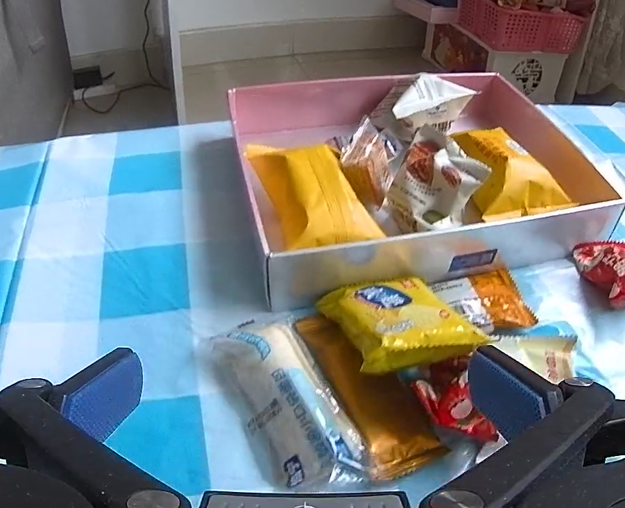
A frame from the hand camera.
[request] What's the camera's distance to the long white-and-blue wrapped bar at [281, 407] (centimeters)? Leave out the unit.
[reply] 23.3
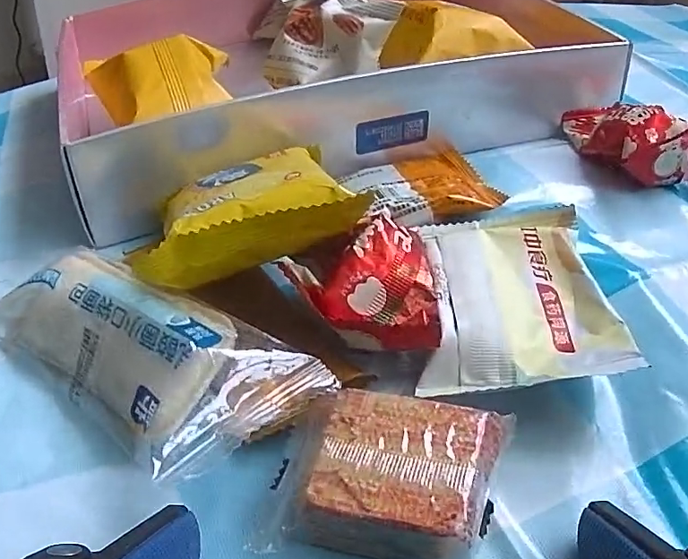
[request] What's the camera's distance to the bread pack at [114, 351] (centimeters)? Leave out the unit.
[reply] 17.2
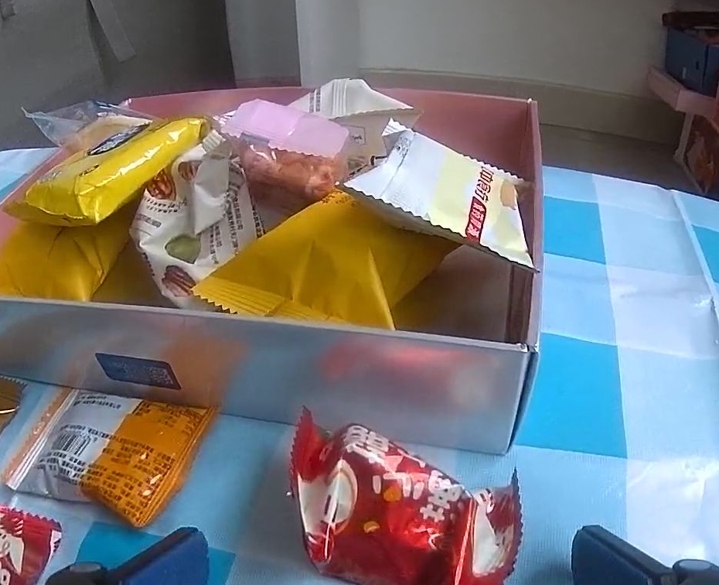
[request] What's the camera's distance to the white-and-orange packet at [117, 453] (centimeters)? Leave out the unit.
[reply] 16.8
